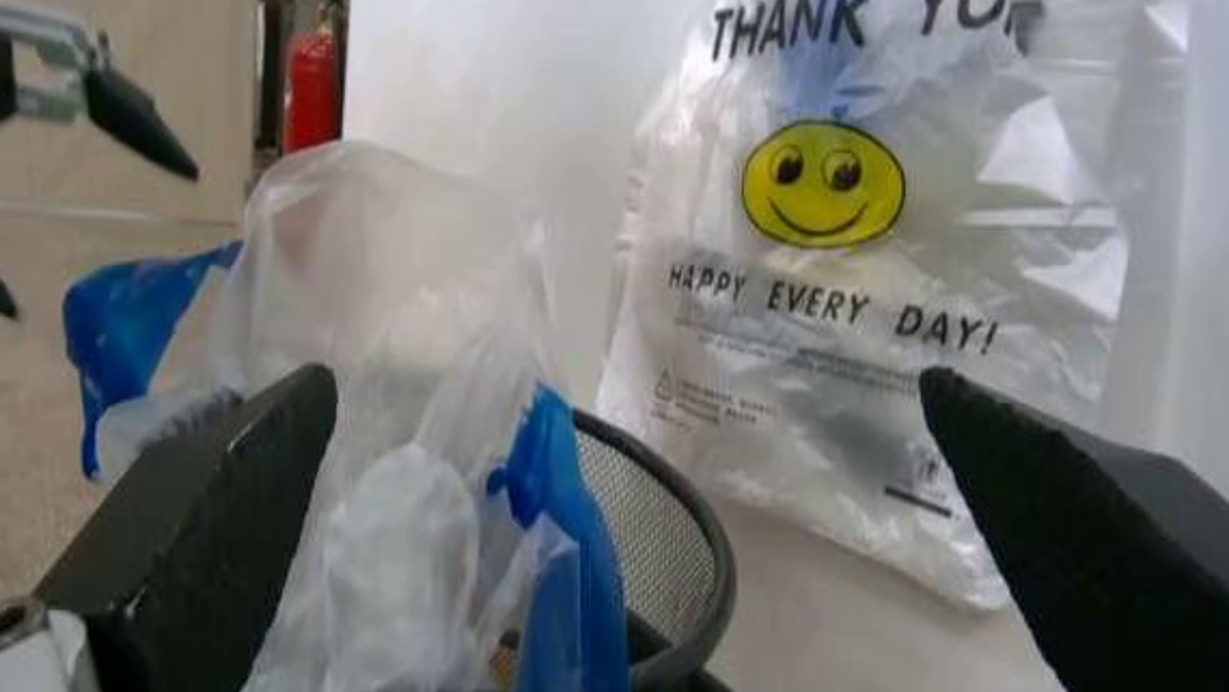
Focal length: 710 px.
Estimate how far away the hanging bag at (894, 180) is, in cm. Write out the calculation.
Physical size ≈ 31.8 cm
Opposite edges: (666, 80), (1122, 281)
Size in pixels = √((1122 − 666)² + (281 − 80)²) = 498 px
Depth = focal length × physical size / size in pixels = 710 × 31.8 / 498 = 45.3 cm
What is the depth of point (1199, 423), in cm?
36.7
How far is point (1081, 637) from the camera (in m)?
0.09
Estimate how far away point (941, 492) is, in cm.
39.0
